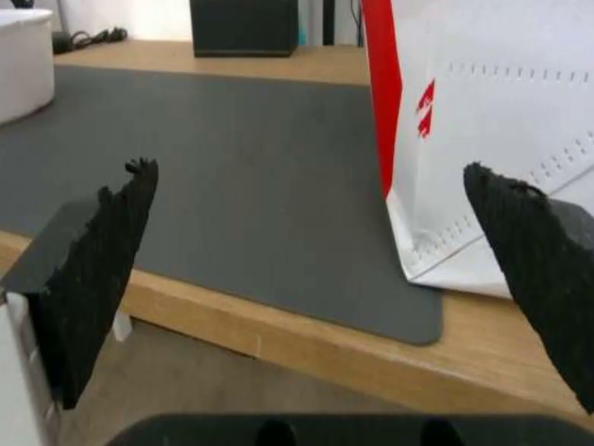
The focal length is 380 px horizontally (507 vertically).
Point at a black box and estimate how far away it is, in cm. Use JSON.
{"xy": [235, 22], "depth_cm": 73.7}
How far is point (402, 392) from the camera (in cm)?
22.5
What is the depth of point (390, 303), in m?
0.24
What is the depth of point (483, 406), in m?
0.21
